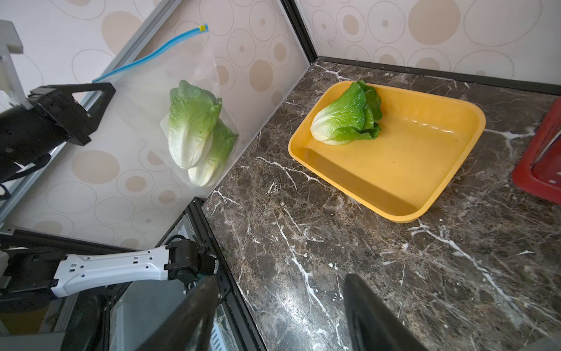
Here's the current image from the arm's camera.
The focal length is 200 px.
Should the end effector go left or right so it's aligned with the yellow tray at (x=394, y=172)?
Answer:
right
how far do I still have to push forward to be even with the yellow tray
No need to be exact. Don't use digits.
Answer:
three hundred twenty-seven millimetres
